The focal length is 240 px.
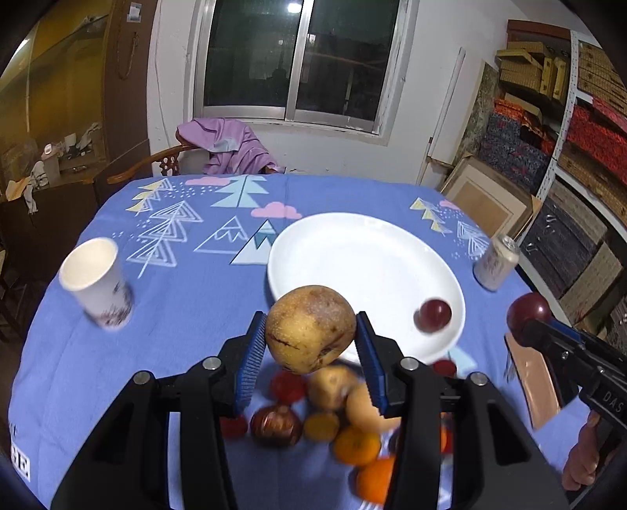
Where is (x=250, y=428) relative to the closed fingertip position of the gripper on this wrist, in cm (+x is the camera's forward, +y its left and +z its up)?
(3.2, 5.0, -10.8)

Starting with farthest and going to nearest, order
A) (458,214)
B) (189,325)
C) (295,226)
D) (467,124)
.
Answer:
1. (467,124)
2. (458,214)
3. (295,226)
4. (189,325)

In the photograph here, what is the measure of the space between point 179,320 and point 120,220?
263 mm

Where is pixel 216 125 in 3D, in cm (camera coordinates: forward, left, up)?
(86.6, 39.7, 56.8)

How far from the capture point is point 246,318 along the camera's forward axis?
0.249m

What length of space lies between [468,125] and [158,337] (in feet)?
5.849

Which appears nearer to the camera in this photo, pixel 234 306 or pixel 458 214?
pixel 234 306

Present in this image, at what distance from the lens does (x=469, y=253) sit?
42.1 cm

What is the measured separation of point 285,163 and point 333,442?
1.344 metres

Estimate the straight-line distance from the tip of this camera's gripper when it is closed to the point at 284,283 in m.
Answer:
0.139

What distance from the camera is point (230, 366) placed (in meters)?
0.077

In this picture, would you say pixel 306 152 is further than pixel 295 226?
Yes

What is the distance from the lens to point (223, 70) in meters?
0.978

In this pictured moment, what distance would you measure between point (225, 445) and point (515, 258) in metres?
0.464

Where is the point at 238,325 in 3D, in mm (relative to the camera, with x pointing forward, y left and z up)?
(241, 75, -70)

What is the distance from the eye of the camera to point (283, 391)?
0.174 m

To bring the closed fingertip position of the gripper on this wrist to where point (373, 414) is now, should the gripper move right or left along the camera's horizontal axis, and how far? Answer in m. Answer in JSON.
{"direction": "right", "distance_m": 0.044}

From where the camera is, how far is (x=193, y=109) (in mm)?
1056

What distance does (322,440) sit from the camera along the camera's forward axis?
0.153m

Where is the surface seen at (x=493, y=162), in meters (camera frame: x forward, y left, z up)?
(1.109, -1.170, 0.612)

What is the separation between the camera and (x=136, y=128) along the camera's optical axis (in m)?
0.840

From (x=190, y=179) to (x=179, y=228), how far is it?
184 mm

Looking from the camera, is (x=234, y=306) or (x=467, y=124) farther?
(x=467, y=124)

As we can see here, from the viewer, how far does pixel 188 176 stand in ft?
1.559

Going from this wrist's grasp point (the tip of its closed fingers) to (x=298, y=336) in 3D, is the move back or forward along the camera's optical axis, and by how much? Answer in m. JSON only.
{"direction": "back", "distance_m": 0.032}

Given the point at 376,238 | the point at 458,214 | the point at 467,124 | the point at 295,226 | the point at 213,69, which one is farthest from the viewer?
the point at 467,124

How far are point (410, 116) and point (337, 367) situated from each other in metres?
1.451
